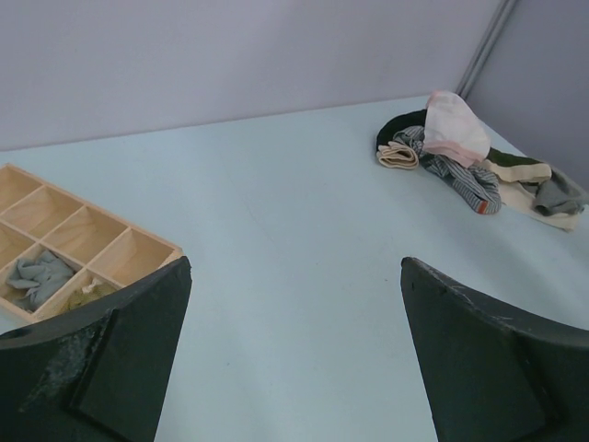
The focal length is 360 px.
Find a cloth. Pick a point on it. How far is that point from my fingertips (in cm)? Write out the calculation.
Where the fingertips would meet: pixel (293, 266), depth ≈ 14.9 cm
Cloth: pixel (455, 133), depth ≈ 67.4 cm
Forward = object depth - fingertip depth = 67.4 - 14.9 = 52.5 cm
Right of the fingertips ≈ 29.9 cm
Down from the fingertips ≈ -18.9 cm
Straight-line distance = √(forward² + right² + down²) = √(52.5² + 29.9² + (-18.9)²) = 63.3 cm
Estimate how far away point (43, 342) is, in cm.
6.7
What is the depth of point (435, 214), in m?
0.653
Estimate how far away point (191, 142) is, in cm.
68.3
